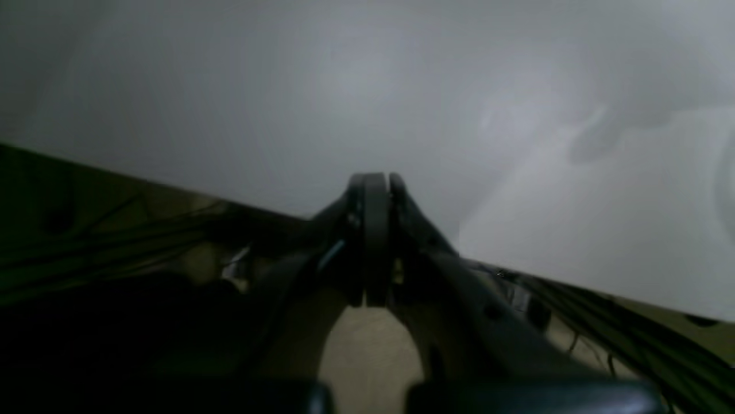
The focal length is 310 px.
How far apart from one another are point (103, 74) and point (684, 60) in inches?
14.03

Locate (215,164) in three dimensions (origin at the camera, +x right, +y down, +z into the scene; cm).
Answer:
(-10.2, -3.0, 20.2)

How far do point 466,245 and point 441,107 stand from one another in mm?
84

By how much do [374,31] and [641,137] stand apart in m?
0.165

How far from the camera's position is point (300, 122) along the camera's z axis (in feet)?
0.640

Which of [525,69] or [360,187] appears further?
[525,69]

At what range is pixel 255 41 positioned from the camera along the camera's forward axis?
0.645 feet

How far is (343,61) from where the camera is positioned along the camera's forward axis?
0.626ft

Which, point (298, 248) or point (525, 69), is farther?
point (525, 69)

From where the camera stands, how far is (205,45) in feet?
0.657

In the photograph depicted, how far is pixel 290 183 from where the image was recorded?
0.197 meters

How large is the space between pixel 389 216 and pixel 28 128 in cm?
27.6

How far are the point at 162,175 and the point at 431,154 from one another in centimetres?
17.6

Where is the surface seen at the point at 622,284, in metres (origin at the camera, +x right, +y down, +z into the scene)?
(0.144, 0.043, 0.179)

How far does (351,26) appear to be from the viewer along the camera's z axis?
189mm

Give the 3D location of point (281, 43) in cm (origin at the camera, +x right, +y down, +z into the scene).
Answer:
(-5.7, -10.4, 19.5)

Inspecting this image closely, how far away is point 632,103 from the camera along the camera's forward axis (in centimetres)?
17.3

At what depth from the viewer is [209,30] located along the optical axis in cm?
20.0

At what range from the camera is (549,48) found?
17.7 centimetres

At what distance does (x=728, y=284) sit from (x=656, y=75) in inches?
4.91

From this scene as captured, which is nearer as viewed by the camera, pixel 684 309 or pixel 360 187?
pixel 360 187
